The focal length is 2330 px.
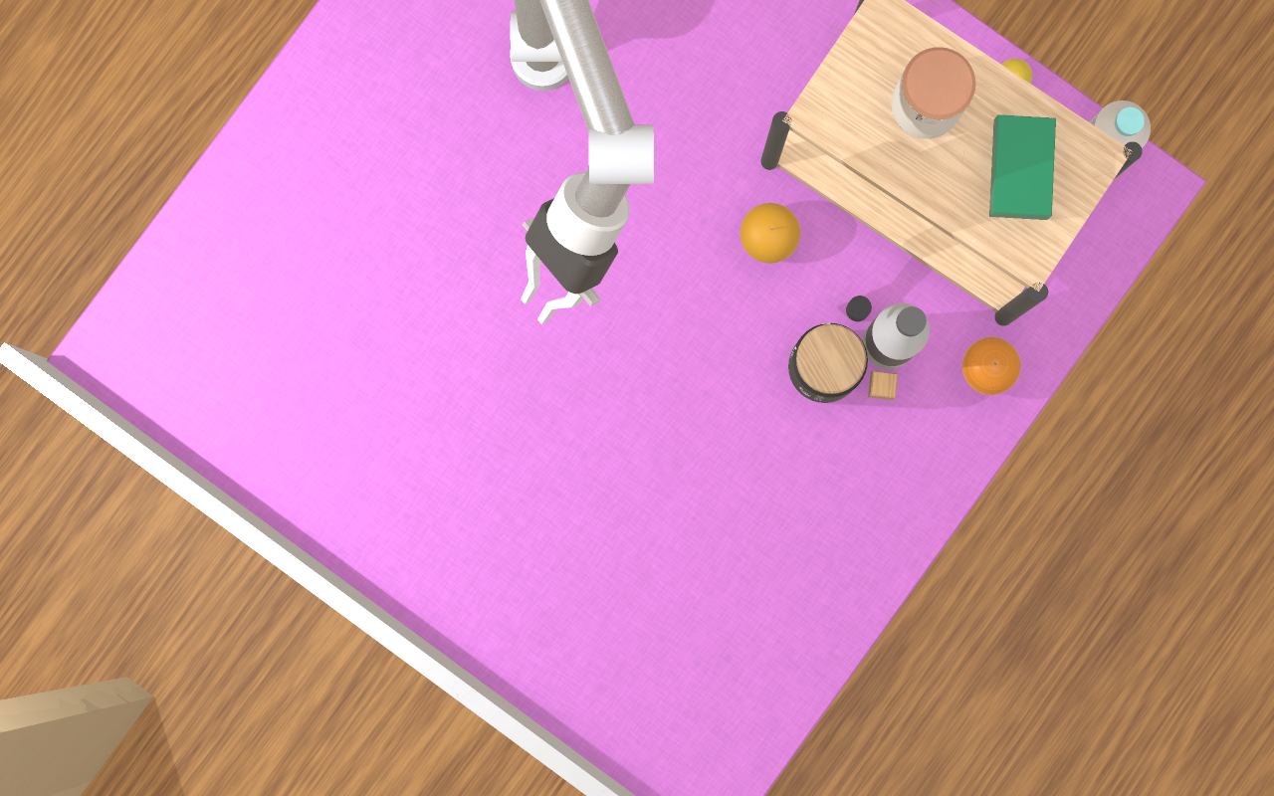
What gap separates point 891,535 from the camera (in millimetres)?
2644

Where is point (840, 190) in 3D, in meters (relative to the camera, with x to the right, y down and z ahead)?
(0.232, -0.237, 2.658)

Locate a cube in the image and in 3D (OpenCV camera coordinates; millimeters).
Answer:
(883, 385), at (278, -14, 2629)

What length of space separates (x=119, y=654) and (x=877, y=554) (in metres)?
1.17

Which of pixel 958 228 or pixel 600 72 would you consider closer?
pixel 600 72

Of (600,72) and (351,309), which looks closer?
(600,72)

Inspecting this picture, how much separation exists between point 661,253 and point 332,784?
1001mm

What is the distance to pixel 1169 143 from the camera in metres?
3.29

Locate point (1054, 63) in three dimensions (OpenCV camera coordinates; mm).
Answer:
(593, -476, 3305)

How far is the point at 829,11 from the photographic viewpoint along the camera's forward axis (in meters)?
2.69

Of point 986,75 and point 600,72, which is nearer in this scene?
point 600,72

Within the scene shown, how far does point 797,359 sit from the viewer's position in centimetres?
255.8

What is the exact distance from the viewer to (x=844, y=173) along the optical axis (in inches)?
104.72

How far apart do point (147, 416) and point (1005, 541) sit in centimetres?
124.1

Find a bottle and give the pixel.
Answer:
(896,335)

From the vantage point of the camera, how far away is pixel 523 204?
2.67 metres

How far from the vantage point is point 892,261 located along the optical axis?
266.9cm

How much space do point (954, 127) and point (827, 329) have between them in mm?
268

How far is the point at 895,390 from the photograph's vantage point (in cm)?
262.9
